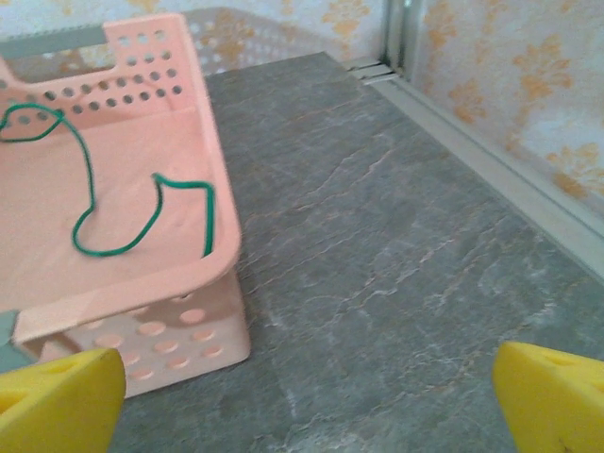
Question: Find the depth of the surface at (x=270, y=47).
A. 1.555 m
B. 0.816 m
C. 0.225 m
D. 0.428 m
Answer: D. 0.428 m

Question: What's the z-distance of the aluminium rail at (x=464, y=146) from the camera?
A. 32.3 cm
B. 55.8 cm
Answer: A. 32.3 cm

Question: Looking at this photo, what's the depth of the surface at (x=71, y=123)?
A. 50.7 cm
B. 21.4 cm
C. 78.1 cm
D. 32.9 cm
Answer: D. 32.9 cm

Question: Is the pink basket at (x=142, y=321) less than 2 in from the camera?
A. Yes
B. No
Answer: B. No

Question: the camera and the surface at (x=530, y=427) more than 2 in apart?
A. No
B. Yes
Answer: B. Yes

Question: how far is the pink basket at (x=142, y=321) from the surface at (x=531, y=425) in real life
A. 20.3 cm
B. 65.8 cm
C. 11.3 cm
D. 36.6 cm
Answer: C. 11.3 cm

